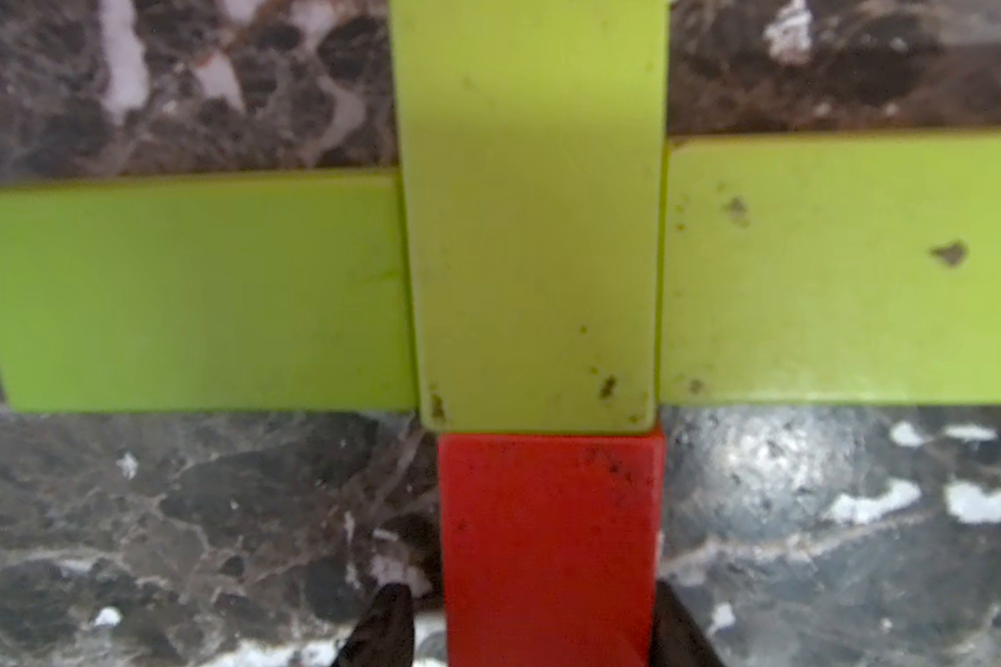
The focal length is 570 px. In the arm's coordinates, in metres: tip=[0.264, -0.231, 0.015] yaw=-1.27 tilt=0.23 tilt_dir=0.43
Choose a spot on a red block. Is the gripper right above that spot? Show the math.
Red block: pixel (549, 517)
Spot straight below the gripper: (521, 611)
Gap right in the image ≈ 0.004 m
Gap up in the image ≈ 0.027 m
Image right, in the arm's axes = (cos(yaw), sin(yaw)) = (cos(-1.27), sin(-1.27)) = (0.296, -0.955)
Image up, in the arm's axes = (-sin(yaw), cos(yaw)) = (0.955, 0.296)
Move = gap right × image right + gap up × image up = 0.004 × (0.296, -0.955) + 0.027 × (0.955, 0.296) = (0.027, 0.004) m
Goal = tip + move = (0.264, -0.231) + (0.027, 0.004) = (0.291, -0.227) m
Length of the move = √(0.027² + 0.004²) = 0.027 m
Lined up (within 0.02 m)? 0.027 ≥ 0.02, so no
